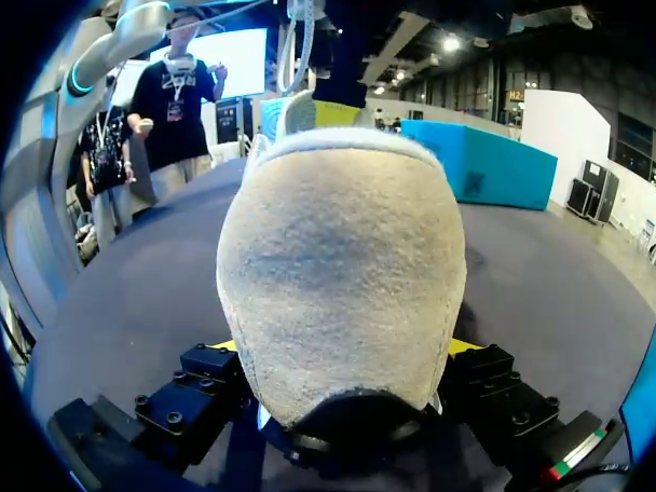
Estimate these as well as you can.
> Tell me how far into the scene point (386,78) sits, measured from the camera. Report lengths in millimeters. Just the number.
5260
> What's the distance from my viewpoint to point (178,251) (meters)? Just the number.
0.241
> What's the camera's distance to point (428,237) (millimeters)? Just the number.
52
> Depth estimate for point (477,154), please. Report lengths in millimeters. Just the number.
307
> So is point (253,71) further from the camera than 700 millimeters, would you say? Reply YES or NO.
YES
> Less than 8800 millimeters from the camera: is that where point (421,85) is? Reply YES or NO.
YES
